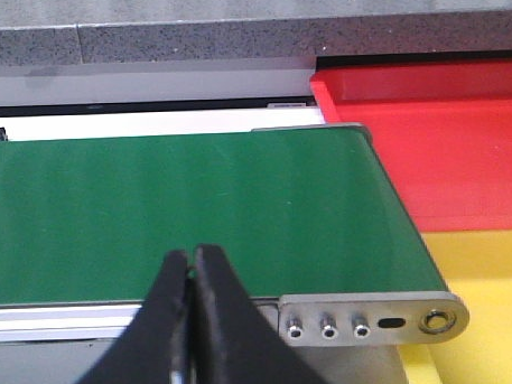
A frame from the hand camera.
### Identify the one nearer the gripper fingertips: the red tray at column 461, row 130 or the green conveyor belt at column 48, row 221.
Looks like the green conveyor belt.

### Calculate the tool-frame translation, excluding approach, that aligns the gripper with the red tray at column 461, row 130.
The alignment correction needed for the red tray at column 461, row 130 in the gripper frame is 23.1 cm to the right and 9.1 cm down.

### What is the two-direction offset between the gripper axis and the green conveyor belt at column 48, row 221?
It's 8.1 cm to the left and 7.5 cm down in the gripper's frame.

